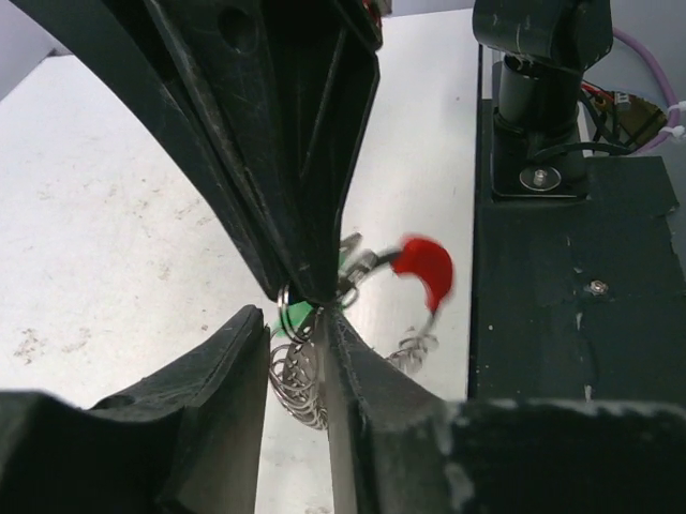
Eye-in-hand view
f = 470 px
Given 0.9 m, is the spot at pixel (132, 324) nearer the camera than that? Yes.
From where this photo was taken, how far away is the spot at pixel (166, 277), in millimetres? 390
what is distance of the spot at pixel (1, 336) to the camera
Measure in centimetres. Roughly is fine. 38
